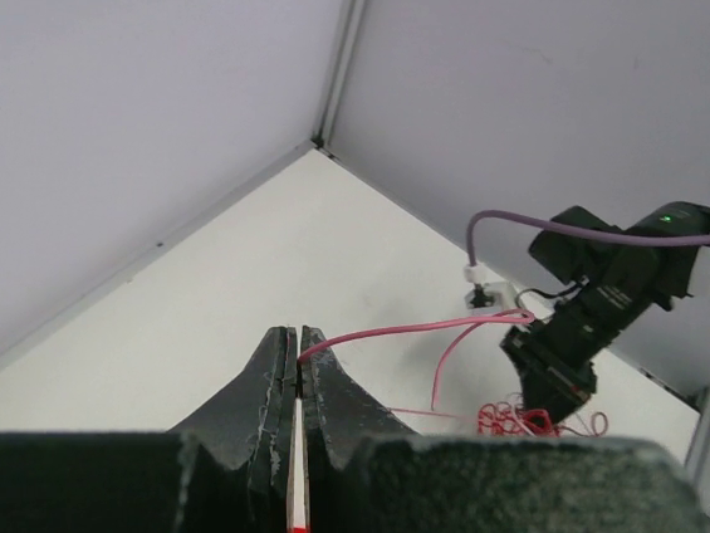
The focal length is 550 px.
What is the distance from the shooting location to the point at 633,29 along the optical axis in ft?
2.082

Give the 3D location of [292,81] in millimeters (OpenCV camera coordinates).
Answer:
(-99, -283, 831)

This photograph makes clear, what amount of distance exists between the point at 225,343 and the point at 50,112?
1.114 feet

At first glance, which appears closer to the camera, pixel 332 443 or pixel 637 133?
pixel 332 443

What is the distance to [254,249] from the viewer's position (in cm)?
79.8

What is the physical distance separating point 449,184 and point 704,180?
0.347 meters

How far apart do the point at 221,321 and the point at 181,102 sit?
281mm

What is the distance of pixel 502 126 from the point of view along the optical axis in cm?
79.6

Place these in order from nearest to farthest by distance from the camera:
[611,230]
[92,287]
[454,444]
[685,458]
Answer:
[454,444], [611,230], [92,287], [685,458]

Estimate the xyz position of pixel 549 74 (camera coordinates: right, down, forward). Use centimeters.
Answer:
(24.5, -24.3, 71.7)

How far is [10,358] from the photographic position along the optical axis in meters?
0.611

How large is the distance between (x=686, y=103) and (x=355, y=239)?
452 millimetres

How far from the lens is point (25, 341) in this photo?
0.628m

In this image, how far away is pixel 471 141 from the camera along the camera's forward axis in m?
0.839

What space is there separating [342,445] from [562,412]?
1.848ft

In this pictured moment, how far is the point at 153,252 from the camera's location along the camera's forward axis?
754mm

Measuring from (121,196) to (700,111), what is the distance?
67.9cm

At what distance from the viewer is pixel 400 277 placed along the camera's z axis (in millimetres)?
829

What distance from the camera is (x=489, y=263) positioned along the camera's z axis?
0.937m

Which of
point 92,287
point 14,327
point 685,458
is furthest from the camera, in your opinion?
point 685,458

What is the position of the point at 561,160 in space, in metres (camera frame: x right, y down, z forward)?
(0.279, -0.144, 0.773)

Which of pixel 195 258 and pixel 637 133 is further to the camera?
pixel 195 258
